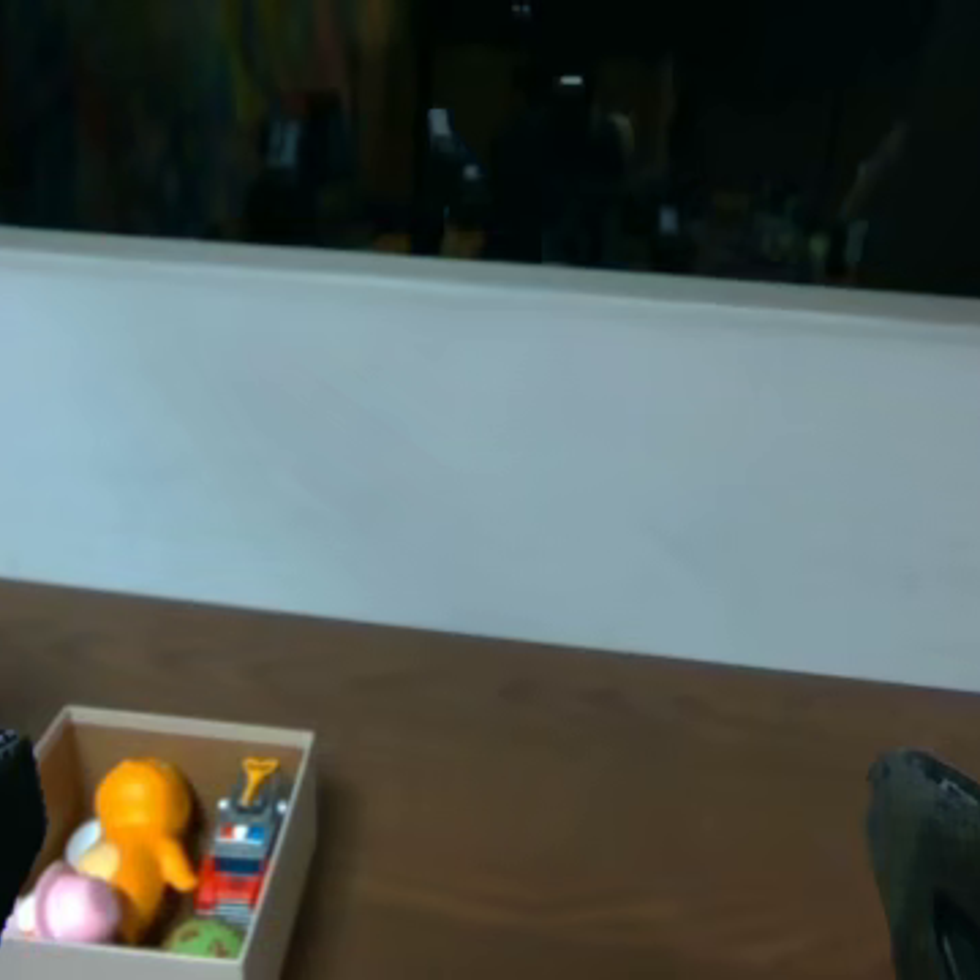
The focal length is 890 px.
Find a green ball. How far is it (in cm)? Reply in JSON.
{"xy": [202, 937], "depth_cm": 52.3}
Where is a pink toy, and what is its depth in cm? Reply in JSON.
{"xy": [69, 910], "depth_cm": 49.7}
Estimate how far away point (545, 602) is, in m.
0.906
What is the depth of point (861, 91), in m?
0.710
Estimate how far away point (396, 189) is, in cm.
78.8
